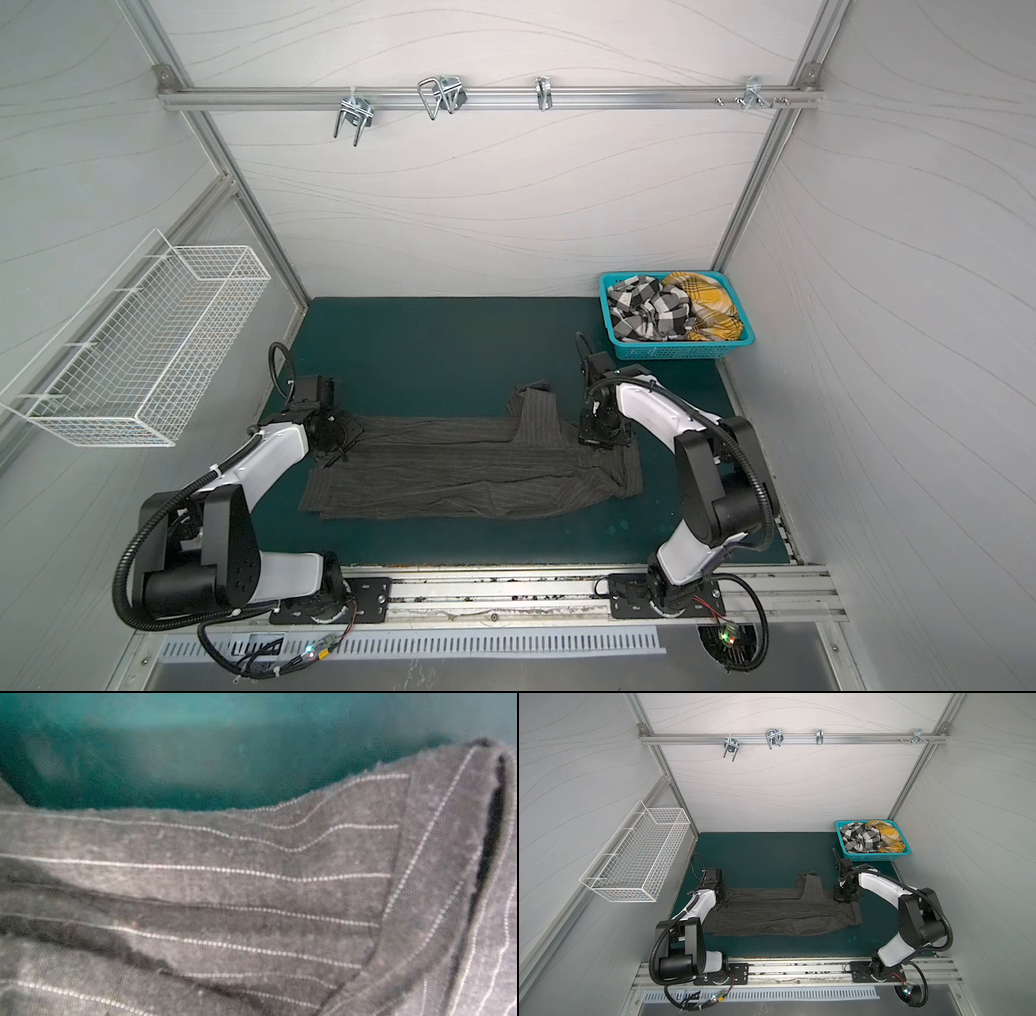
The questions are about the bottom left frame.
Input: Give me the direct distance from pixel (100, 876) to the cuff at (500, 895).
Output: 12.7 cm
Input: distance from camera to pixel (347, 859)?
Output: 9.6 cm
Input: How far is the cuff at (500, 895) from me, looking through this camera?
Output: 9.4 cm
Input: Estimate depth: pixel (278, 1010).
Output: 10.4 cm
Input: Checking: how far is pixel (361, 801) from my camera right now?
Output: 9.5 cm
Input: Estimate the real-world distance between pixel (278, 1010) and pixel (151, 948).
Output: 4.8 cm
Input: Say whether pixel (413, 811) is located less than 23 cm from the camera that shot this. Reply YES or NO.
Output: YES
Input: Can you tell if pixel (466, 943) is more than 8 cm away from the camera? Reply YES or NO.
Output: YES
